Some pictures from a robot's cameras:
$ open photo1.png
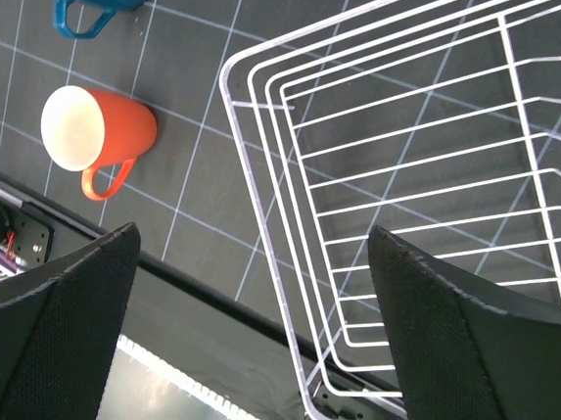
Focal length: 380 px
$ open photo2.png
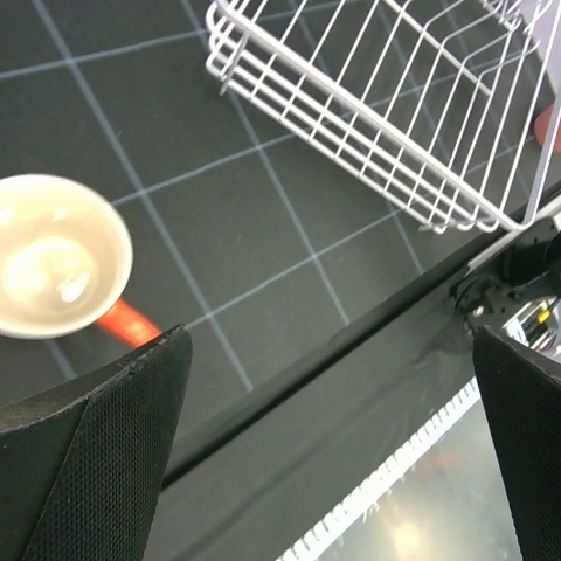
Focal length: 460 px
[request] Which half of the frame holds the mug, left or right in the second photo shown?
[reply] left
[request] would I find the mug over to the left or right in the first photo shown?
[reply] left
